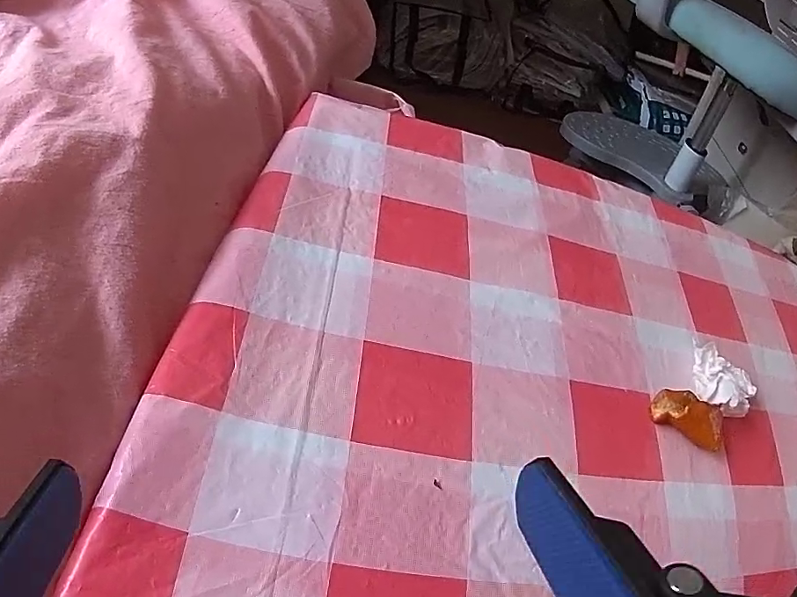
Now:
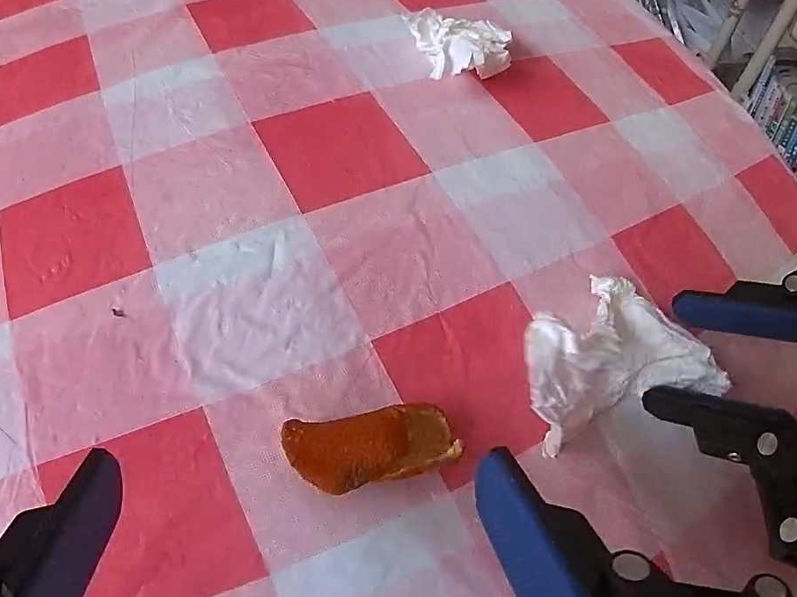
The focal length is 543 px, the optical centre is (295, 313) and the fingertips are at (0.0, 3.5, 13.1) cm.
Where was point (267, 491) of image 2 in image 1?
out of view
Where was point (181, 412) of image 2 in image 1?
[453, 577]
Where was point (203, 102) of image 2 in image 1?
[543, 342]
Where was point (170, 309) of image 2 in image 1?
[473, 499]
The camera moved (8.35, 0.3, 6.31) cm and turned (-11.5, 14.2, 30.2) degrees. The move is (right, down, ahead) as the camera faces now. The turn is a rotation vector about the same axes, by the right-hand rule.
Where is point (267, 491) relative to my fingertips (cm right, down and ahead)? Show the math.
Same point in image 1: out of view, so can't triangulate
Estimated depth: about 15.1 cm
Right of the camera: about -0.8 cm
Down from the camera: about 5.2 cm
Offset = (right, down, depth) - fingertips = (-0.8, 5.2, 15.1) - (0.0, 3.5, 13.1) = (-0.8, 1.7, 2.0) cm
Between the fingers? no
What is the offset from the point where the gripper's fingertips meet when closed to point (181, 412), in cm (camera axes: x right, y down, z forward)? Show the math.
Same point in image 1: (453, 577)
Lens distortion: too large to triangulate
Estimated depth: about 16.2 cm
Right of the camera: about -3.5 cm
Down from the camera: about 3.1 cm
Offset = (right, down, depth) - fingertips = (-3.5, 3.1, 16.2) - (0.0, 3.5, 13.1) = (-3.5, -0.4, 3.1) cm
Between the fingers? no
